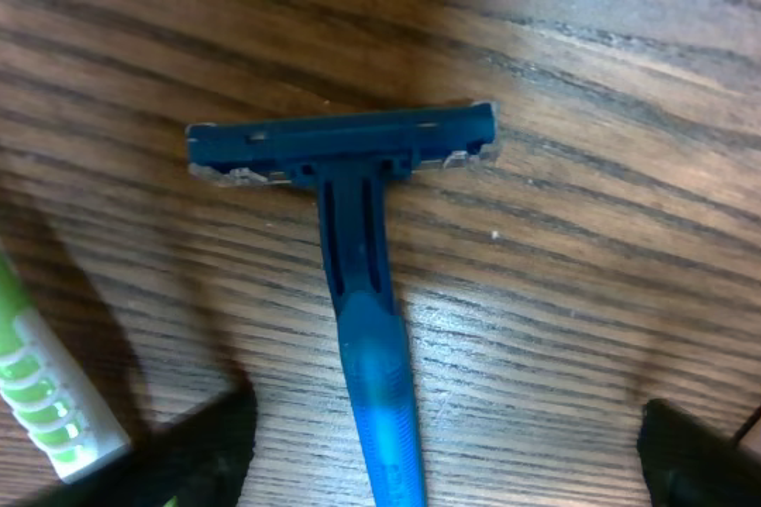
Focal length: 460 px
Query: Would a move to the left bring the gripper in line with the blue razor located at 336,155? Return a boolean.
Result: true
